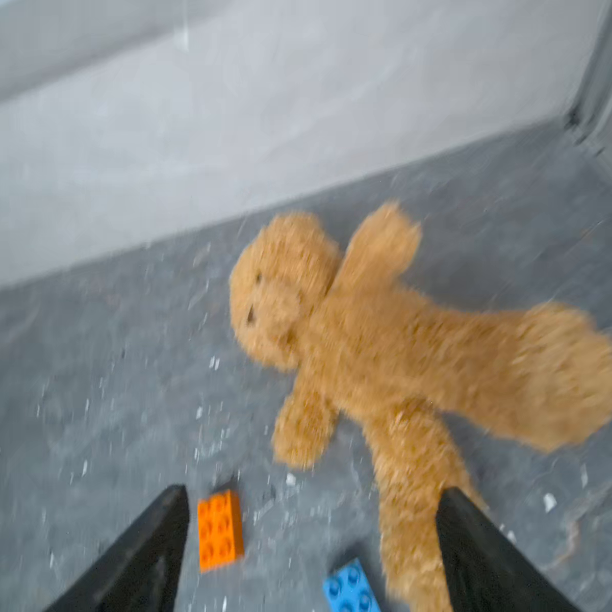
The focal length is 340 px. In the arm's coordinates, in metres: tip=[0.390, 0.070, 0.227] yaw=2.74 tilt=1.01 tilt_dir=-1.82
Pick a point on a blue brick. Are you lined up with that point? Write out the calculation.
Blue brick: at (347, 589)
Spot straight below the gripper: (380, 513)
Gap right in the picture ≈ -0.032 m
Gap up in the picture ≈ -0.046 m
Picture right, in the arm's axes = (cos(yaw), sin(yaw)) = (cos(2.74), sin(2.74)) = (-0.920, 0.391)
Picture up, in the arm's axes = (-sin(yaw), cos(yaw)) = (-0.391, -0.920)
Move = gap right · picture right + gap up · picture up = -0.032 · (-0.920, 0.391) + (-0.046) · (-0.391, -0.920) = (0.047, 0.030) m
Target = tip + move = (0.390, 0.070) + (0.047, 0.030) = (0.437, 0.100) m
Distance to move = √(0.047² + 0.030²) = 0.056 m
Lined up (within 0.02 m)? 0.056 ≥ 0.02, so no
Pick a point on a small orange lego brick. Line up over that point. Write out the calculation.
Small orange lego brick: at (218, 511)
Spot straight below the gripper: (380, 513)
Gap right in the picture ≈ -0.143 m
Gap up in the picture ≈ 0.001 m
Picture right, in the arm's axes = (cos(yaw), sin(yaw)) = (cos(2.74), sin(2.74)) = (-0.920, 0.391)
Picture up, in the arm's axes = (-sin(yaw), cos(yaw)) = (-0.391, -0.920)
Move = gap right · picture right + gap up · picture up = -0.143 · (-0.920, 0.391) + 0.001 · (-0.391, -0.920) = (0.131, -0.057) m
Target = tip + move = (0.390, 0.070) + (0.131, -0.057) = (0.521, 0.013) m
Distance to move = √(0.131² + (-0.057)²) = 0.143 m
Lined up before the move (within 0.02 m)? 0.143 ≥ 0.02, so no
